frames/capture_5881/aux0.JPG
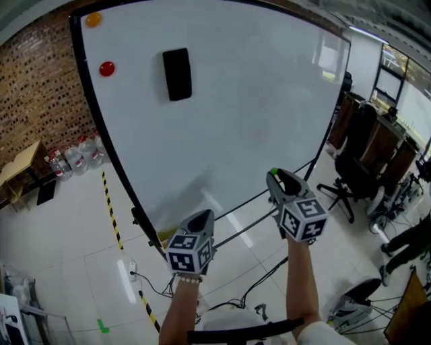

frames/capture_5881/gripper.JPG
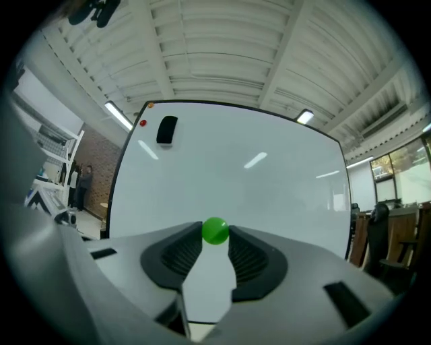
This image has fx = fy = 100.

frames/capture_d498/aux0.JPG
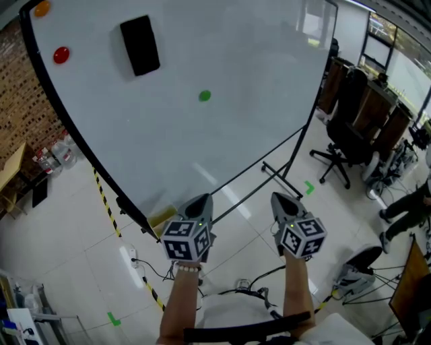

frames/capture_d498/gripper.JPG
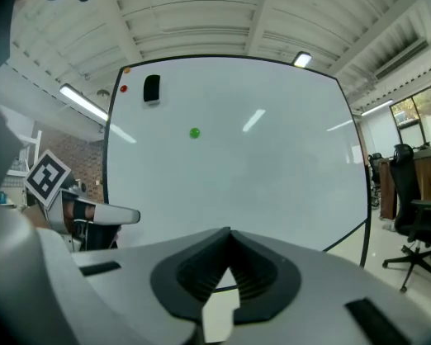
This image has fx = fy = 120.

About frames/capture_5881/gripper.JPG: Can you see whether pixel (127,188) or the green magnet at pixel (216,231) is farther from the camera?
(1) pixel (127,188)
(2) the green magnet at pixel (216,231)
1
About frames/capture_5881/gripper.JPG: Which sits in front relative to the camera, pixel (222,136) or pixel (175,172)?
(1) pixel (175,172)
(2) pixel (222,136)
1
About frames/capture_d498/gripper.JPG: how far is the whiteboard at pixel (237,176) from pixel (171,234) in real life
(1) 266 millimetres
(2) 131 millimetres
1
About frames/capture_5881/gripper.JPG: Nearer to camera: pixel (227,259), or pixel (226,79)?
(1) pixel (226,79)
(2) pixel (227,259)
2
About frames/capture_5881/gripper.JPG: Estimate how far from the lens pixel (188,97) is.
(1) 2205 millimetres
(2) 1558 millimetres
2
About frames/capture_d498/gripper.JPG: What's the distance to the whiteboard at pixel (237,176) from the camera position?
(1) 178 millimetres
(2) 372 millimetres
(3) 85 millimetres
2
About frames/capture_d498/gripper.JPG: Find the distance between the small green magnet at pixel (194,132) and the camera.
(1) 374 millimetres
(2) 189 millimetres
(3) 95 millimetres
1
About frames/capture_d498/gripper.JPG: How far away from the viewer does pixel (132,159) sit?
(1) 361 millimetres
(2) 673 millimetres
1
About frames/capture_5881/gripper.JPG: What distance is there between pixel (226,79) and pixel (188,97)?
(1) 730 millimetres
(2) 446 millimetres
1
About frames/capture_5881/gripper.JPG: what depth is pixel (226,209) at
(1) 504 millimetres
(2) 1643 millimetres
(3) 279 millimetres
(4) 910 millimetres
3
